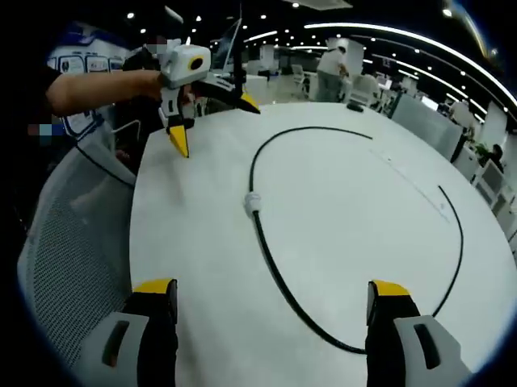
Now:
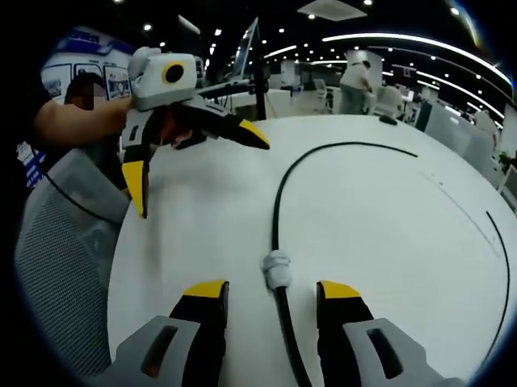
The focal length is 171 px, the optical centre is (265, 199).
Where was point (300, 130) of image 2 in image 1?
[275, 116]
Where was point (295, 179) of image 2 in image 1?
[270, 152]
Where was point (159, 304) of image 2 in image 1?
[185, 232]
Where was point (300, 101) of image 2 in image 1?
[277, 85]
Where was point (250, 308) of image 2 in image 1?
[247, 223]
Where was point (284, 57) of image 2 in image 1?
[264, 42]
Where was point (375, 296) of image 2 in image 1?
[324, 218]
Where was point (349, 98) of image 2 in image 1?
[325, 84]
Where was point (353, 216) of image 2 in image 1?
[310, 175]
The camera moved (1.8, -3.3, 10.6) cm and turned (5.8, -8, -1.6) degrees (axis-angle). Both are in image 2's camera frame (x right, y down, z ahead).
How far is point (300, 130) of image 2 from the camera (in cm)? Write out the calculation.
Same point in image 1: (275, 116)
Lens distortion: too large to triangulate
Depth by eye ≈ 45.1 cm
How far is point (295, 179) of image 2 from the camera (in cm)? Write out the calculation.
Same point in image 1: (270, 152)
Lens distortion: small
Without the rotation = (270, 152) rotated by (-5.8, 8, 1.6) degrees = (295, 170)
Shift in y = 170 - 179 = -9 px, too small to triangulate
Depth by eye ≈ 25.5 cm
